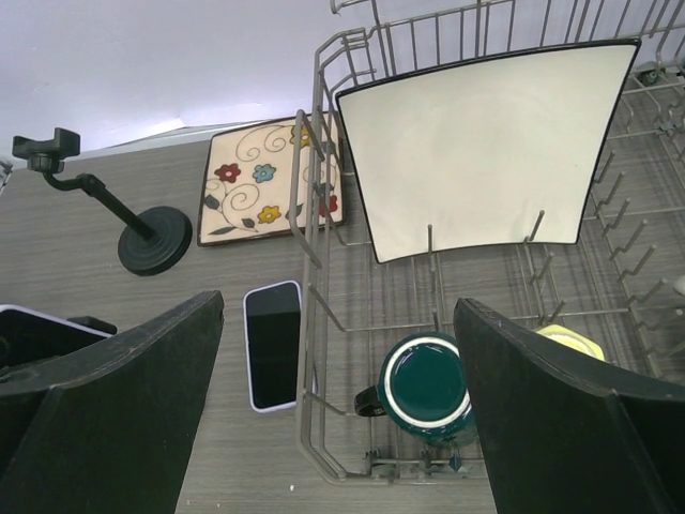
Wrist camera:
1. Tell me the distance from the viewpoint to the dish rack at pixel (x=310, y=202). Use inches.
15.5 inches
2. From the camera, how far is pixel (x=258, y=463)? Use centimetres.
44.1 centimetres
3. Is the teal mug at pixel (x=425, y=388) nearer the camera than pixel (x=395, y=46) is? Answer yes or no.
yes
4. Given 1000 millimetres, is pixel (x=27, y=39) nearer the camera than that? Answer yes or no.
yes
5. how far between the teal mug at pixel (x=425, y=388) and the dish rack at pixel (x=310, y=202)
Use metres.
0.192 metres
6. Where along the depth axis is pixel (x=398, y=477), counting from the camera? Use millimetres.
383 millimetres
